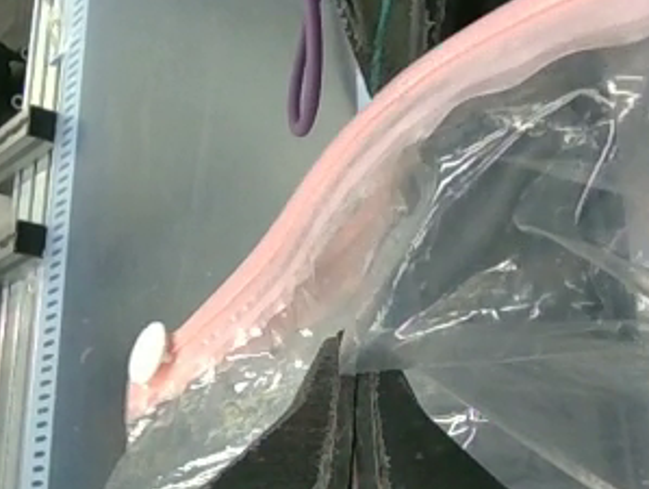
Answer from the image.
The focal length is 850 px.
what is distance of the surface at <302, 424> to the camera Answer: 10.5cm.
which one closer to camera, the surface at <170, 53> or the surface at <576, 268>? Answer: The surface at <576, 268>.
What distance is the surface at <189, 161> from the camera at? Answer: 59.6cm.
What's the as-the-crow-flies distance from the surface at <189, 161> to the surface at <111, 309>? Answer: 12.9cm.
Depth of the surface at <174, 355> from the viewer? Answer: 19.0cm.
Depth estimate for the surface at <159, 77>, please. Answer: 65.3cm.
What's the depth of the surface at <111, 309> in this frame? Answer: 63.5cm.
